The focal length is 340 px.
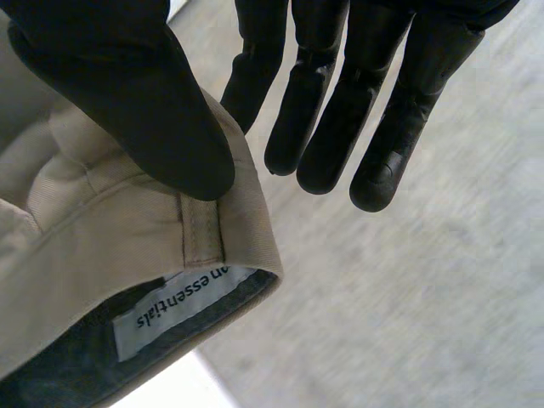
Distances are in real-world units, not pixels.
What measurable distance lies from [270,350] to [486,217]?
1.612ft

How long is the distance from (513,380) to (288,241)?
0.458 m

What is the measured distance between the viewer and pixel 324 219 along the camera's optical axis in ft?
2.305

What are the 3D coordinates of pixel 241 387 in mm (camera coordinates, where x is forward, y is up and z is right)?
(690, -386, -56)

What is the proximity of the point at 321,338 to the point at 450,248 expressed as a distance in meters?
0.302

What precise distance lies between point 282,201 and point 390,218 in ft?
0.741

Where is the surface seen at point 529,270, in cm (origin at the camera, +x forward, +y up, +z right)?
(58.1, -12.2, 45.6)

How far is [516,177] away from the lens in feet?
2.001

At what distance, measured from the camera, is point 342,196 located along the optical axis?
27.52 inches

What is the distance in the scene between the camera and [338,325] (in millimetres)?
658

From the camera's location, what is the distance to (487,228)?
0.611 meters

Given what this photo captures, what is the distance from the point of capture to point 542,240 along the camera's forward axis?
1.909 feet

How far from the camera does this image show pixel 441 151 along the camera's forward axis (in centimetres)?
65.6

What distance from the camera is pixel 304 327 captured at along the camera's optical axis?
2.215 ft

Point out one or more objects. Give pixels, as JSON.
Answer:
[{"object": "waistband", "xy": [242, 230]}, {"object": "label", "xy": [179, 301]}]
